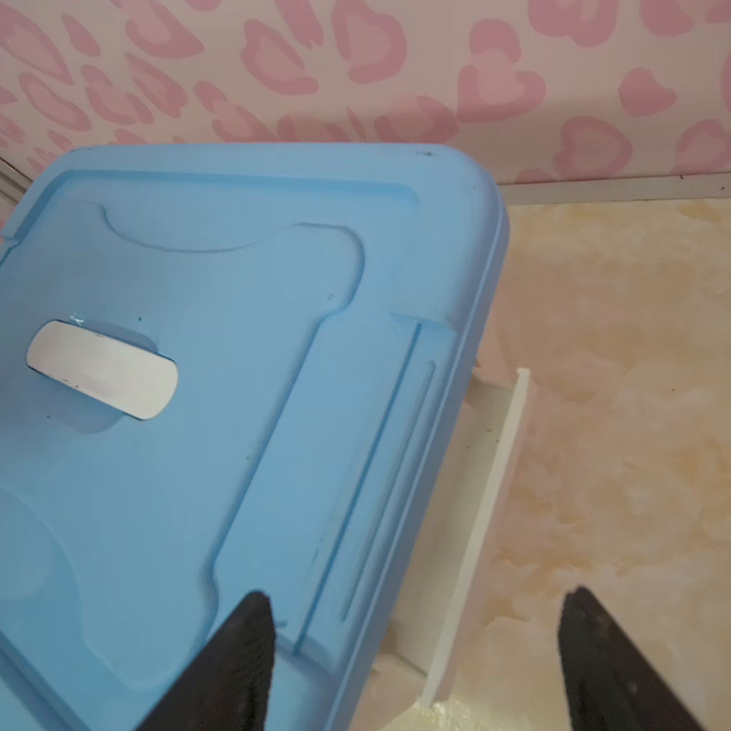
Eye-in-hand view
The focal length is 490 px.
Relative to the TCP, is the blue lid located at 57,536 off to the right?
nope
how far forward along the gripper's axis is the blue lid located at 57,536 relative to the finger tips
Close to 0.073 m.
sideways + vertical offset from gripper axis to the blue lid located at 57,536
It's 0.132 m left and 0.057 m down in the gripper's frame.
